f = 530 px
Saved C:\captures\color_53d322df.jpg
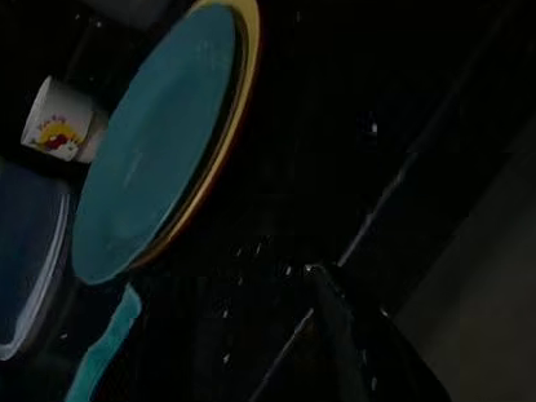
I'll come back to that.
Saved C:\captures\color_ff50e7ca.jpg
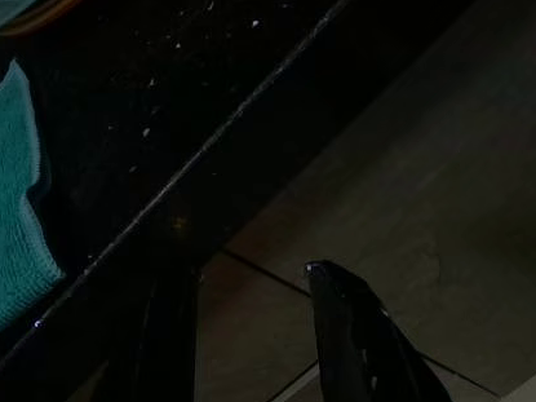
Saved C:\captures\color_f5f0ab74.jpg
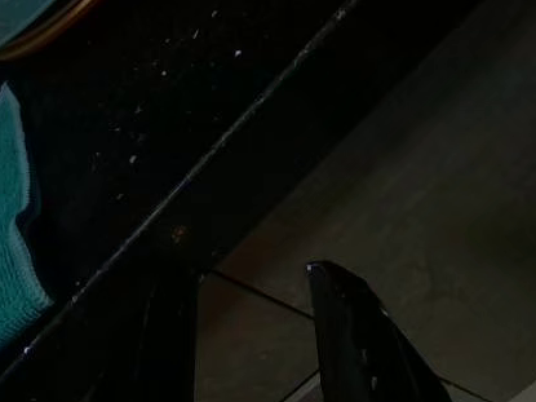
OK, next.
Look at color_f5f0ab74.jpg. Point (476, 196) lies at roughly 0.31 meters from the camera.
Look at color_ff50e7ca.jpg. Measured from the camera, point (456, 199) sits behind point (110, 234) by 0.14 meters.
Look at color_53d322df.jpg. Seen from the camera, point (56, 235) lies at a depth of 0.54 meters.
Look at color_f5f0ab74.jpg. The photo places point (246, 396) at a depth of 0.34 meters.
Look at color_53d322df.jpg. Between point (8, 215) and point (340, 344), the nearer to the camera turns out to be point (340, 344).
